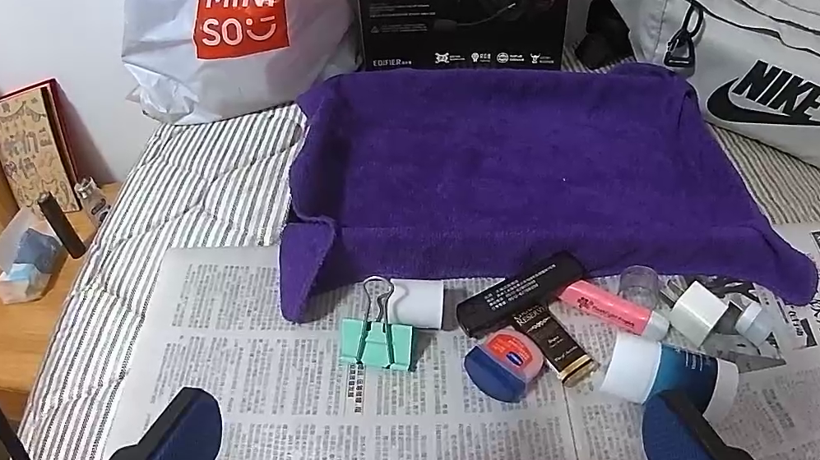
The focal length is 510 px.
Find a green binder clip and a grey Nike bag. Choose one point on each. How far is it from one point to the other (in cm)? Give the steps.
Green binder clip: at (375, 343), depth ≈ 28.1 cm
Grey Nike bag: at (795, 57), depth ≈ 35.0 cm
Offset across the image ≈ 42.9 cm
Depth offset = 35.0 - 28.1 = 6.9 cm
Distance = √(offset across the image² + depth offset²) = √(42.9² + 6.9²) = 43.5 cm
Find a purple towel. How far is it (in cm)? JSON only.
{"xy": [416, 172], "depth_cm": 39.4}
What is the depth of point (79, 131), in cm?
63.9
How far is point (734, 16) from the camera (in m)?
0.370
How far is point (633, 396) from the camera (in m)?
0.244
